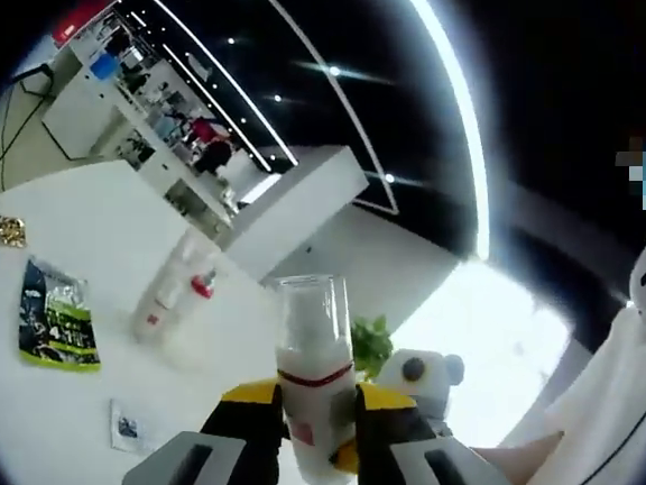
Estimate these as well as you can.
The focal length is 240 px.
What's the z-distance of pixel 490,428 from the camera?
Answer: roughly 1.22 m
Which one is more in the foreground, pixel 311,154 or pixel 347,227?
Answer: pixel 311,154
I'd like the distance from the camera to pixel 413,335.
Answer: roughly 2.28 m
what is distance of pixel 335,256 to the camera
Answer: roughly 3.51 m
